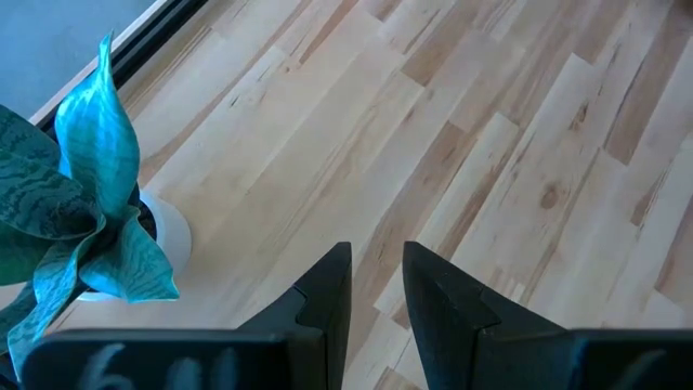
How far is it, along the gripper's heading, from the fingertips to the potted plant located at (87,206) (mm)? Around 101 millimeters.
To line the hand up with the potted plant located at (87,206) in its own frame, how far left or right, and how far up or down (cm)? 17.1 centimeters left, then 2.2 centimeters down.
